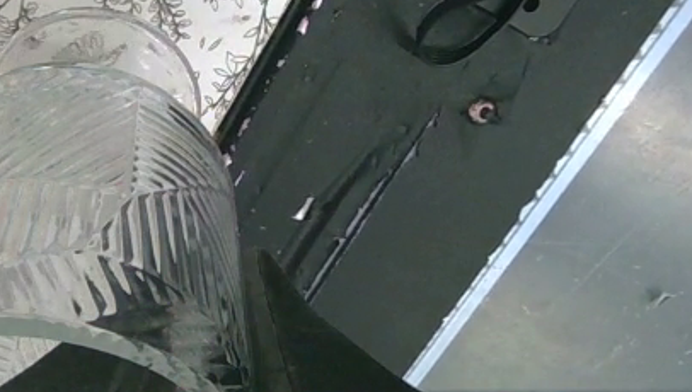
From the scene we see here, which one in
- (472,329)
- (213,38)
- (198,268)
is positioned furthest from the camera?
(472,329)

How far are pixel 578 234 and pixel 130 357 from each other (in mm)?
264

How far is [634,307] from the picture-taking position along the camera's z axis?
0.347m

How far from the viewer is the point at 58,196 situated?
0.334 ft

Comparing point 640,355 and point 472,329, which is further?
point 640,355

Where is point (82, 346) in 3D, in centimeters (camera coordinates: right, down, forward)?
(-3.3, 1.9, 8.8)

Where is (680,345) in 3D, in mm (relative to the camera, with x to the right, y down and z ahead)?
(149, 67, 363)

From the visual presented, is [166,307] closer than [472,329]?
Yes

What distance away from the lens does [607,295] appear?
34.0cm

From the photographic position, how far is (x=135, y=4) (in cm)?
23.7

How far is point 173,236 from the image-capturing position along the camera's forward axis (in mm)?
108

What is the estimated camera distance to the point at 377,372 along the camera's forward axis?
88mm

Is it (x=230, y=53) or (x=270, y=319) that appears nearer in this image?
(x=270, y=319)

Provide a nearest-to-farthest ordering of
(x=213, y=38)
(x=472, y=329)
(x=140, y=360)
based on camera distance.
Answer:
(x=140, y=360), (x=213, y=38), (x=472, y=329)

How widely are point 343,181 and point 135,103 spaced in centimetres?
15.7

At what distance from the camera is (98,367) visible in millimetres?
84

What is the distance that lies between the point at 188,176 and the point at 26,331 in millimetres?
46

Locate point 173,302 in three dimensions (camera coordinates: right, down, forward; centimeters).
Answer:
(-2.4, 1.5, 9.8)

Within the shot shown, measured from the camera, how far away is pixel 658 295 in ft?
1.139

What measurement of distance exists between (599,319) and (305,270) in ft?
0.447

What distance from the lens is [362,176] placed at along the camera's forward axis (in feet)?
0.935

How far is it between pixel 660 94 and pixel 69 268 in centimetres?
26.7

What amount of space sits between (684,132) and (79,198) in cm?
27.2
